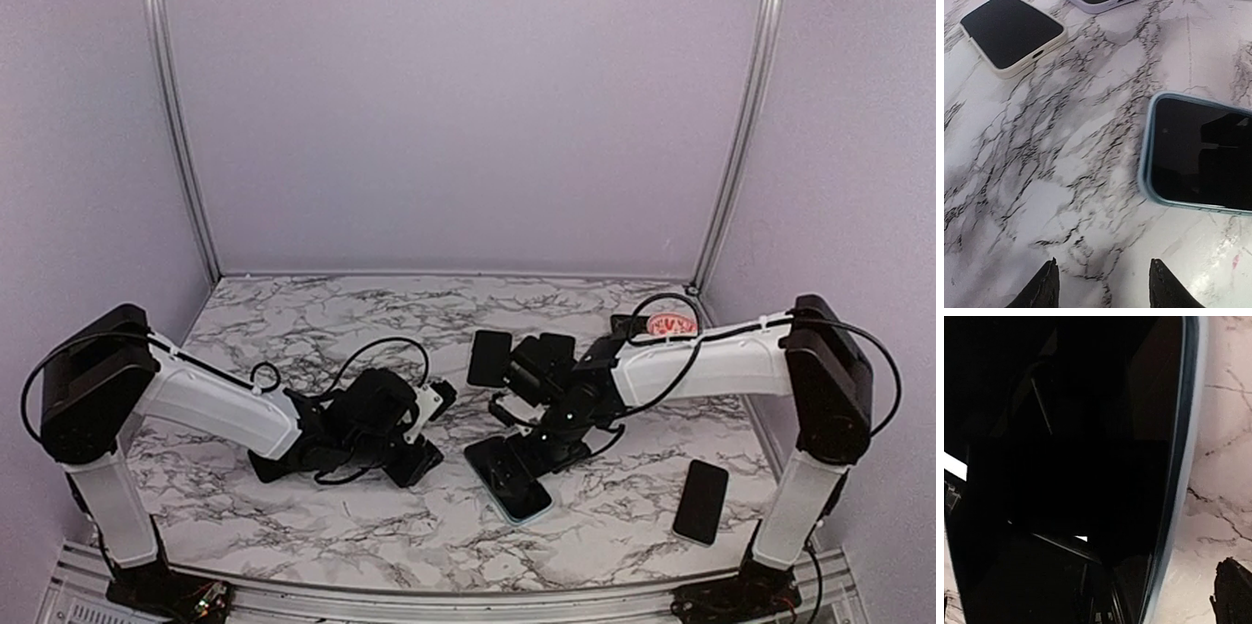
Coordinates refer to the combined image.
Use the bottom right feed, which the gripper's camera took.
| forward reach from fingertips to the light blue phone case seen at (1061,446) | 0.7 in. |
